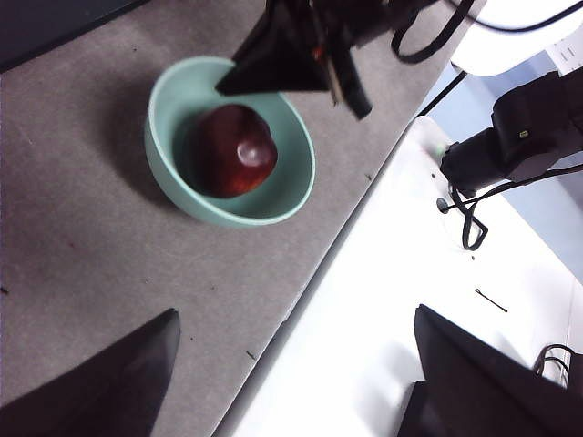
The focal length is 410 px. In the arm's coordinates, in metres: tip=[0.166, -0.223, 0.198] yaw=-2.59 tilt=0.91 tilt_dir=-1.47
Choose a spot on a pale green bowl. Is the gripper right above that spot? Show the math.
Pale green bowl: at (183, 93)
Going straight down, the gripper lands at: (162, 370)
Offset right in the picture ~ -0.019 m, after correcting for the viewing angle (in raw pixels, the point is right of the landing spot)
Offset up in the picture ~ 0.182 m
Picture right, in the arm's axes = (cos(yaw), sin(yaw)) = (cos(-2.59), sin(-2.59)) = (-0.852, -0.524)
Picture up, in the arm's axes = (-sin(yaw), cos(yaw)) = (0.524, -0.852)
Move = offset right * picture right + offset up * picture up = -0.019 * (-0.852, -0.524) + 0.182 * (0.524, -0.852) = (0.112, -0.145) m
Goal = tip + move = (0.166, -0.223) + (0.112, -0.145) = (0.278, -0.368) m
Distance to move = sqrt(0.112**2 + (-0.145)**2) = 0.183 m
Lined up (within 0.02 m)? 0.183 >= 0.02, so no
